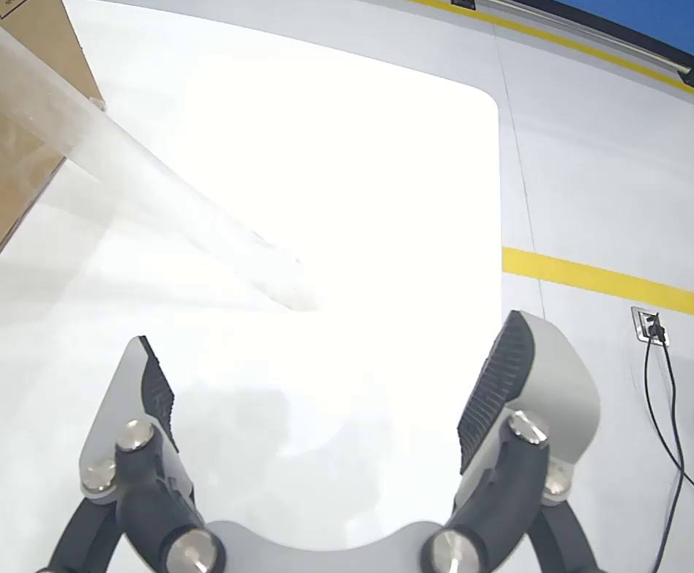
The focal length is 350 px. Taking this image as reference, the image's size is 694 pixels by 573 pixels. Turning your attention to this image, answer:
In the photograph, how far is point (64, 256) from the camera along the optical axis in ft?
0.813

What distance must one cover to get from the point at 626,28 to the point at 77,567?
2.832 m

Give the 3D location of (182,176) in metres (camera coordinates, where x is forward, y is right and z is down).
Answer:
(0.297, -0.141, -0.090)

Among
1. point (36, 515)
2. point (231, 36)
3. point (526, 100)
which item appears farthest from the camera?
point (526, 100)

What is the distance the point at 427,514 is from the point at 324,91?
15.22 inches

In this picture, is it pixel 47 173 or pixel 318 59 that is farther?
pixel 318 59

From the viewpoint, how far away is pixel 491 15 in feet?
6.248

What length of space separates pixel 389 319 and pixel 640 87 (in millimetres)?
2443

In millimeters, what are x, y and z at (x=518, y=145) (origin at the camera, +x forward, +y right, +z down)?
(1420, 674, -550)

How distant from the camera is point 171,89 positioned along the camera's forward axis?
0.343 meters

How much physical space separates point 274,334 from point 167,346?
0.227 feet

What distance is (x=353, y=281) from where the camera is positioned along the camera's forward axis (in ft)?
0.896

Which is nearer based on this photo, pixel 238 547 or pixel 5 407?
pixel 238 547

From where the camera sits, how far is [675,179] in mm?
1508

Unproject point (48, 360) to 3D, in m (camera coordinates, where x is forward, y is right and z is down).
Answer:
(0.214, -0.190, 0.048)

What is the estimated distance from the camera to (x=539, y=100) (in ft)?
5.210

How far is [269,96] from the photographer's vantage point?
0.360 m

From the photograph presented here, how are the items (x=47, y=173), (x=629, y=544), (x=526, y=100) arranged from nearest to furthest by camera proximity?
(x=47, y=173) → (x=629, y=544) → (x=526, y=100)

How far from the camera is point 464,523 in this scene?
62 mm

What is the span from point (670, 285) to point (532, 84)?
1.051 m

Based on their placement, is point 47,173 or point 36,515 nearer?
point 36,515

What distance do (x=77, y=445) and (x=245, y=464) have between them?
0.098m

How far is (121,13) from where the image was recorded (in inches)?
15.35
